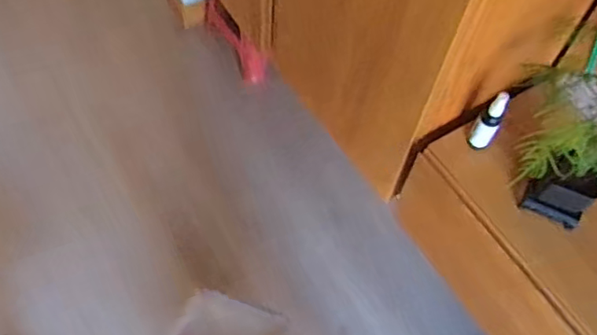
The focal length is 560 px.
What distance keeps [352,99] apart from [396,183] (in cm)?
20.3

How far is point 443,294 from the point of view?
144.0cm

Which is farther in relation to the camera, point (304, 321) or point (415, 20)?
point (304, 321)

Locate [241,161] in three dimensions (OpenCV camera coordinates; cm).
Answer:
(-16.3, -1.1, 162.1)

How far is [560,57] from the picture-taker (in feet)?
3.549

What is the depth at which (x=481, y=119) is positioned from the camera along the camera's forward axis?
101.2cm

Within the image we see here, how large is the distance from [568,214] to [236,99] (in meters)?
1.055

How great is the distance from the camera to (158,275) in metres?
1.534

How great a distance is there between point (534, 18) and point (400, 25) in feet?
0.720

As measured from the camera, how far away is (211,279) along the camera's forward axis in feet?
4.942

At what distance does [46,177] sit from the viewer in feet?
5.265

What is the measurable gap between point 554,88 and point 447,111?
0.197m

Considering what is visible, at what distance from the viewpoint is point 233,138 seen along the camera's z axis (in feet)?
5.385

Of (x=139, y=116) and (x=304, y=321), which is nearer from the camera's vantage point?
(x=304, y=321)

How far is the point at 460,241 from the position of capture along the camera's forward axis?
105.6 cm

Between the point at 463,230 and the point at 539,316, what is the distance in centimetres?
19.8

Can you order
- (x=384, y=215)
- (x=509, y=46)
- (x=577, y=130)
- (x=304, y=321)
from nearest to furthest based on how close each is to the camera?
(x=577, y=130) < (x=509, y=46) < (x=304, y=321) < (x=384, y=215)

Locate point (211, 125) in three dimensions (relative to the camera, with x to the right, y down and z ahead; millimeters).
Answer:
(-261, -118, 1695)

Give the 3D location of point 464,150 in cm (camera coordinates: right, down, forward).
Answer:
(30.6, -2.6, 105.8)

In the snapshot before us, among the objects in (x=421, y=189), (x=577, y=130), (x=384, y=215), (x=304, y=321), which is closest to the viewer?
(x=577, y=130)

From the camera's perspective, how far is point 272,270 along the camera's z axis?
1.463 meters

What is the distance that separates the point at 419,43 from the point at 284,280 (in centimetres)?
72.2
